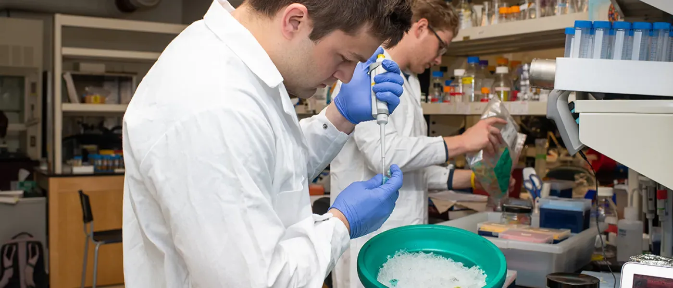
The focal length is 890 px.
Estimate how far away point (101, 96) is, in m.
4.109
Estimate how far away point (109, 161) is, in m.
4.012
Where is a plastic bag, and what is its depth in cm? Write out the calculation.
Location: (502, 158)
Edges: (491, 199), (503, 102)
Size in the image = sqrt((503 - 491)^2 + (199 - 102)^2) = 98 px
Physical size ≈ 28.2 cm
Distance from the camera = focal length * physical size / size in the image = 890 * 28.2 / 98 = 256.1 cm
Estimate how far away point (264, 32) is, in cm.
161.2
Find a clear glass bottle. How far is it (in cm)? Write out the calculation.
Location: (472, 80)
Edges: (471, 101), (473, 56)
Size in the image = sqrt((473 - 471)^2 + (101 - 56)^2) = 45 px
Physical size ≈ 14.8 cm
Distance from the camera = focal length * physical size / size in the image = 890 * 14.8 / 45 = 292.7 cm
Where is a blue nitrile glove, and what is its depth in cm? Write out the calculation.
Location: (363, 90)
Edges: (341, 113), (399, 66)
Size in the image = sqrt((399 - 341)^2 + (113 - 66)^2) = 75 px
Physical size ≈ 16.3 cm
Distance from the camera = focal length * physical size / size in the image = 890 * 16.3 / 75 = 193.4 cm
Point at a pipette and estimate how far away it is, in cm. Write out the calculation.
Location: (379, 107)
Edges: (376, 56), (384, 183)
Size in the image = sqrt((384 - 376)^2 + (183 - 56)^2) = 127 px
Physical size ≈ 27.5 cm
Distance from the camera = focal length * physical size / size in the image = 890 * 27.5 / 127 = 192.7 cm
